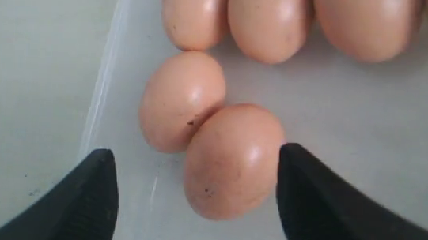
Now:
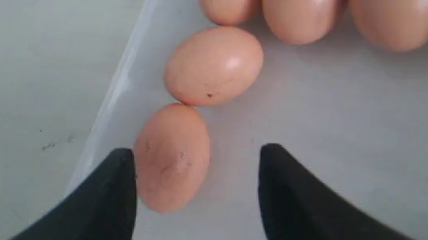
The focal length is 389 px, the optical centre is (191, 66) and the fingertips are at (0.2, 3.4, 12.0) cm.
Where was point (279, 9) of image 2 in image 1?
[246, 31]
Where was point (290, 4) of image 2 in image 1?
[256, 25]
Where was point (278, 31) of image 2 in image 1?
[249, 52]
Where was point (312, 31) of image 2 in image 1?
[283, 49]
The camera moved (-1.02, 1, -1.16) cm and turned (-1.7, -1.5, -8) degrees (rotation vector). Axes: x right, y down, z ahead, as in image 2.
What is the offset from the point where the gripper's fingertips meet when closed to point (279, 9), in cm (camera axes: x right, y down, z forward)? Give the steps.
In image 1: (246, 31)
Lens distortion: small
Corrected for the turn = (246, 31) rotated by (1.7, 1.5, 8) degrees = (262, 28)
Parallax in y = 28 - 9 = 19 px
Pixels from centre = 28 - 66 = -38 px
Depth = (focal length * move down - pixels from centre * move ahead) / parallax = (389 * 1 - (-38) * (-1.16)) / 19 = (389 - 44.08) / 19 = 344.92 / 19 = 18.2 cm
Right of the camera = (x - centre x) * depth / focal length = (279 - 191) * 18.2 / 389 = 4.1 cm
Down from the camera = (y - centre y) * depth / focal length = (9 - 66) * 18.2 / 389 = -2.7 cm
From the fingertips = (right, down, depth) - fingertips = (4.1, -2.7, 18.2) - (0.2, 3.4, 12.0) = (3.9, -6.1, 6.2) cm
Between the fingers? no
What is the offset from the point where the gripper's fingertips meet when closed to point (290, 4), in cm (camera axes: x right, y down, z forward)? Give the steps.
In image 1: (256, 25)
Lens distortion: small
Corrected for the turn = (256, 25) rotated by (1.7, 1.5, 8) degrees = (273, 23)
Parallax in y = 23 - 4 = 19 px
Pixels from centre = 23 - 66 = -43 px
Depth = (focal length * move down - pixels from centre * move ahead) / parallax = (389 * 1 - (-43) * (-1.16)) / 19 = (389 - 49.88) / 19 = 339.12 / 19 = 17.8 cm
Right of the camera = (x - centre x) * depth / focal length = (290 - 191) * 17.8 / 389 = 4.5 cm
Down from the camera = (y - centre y) * depth / focal length = (4 - 66) * 17.8 / 389 = -2.8 cm
From the fingertips = (right, down, depth) - fingertips = (4.5, -2.8, 17.8) - (0.2, 3.4, 12.0) = (4.3, -6.2, 5.8) cm
Between the fingers? no
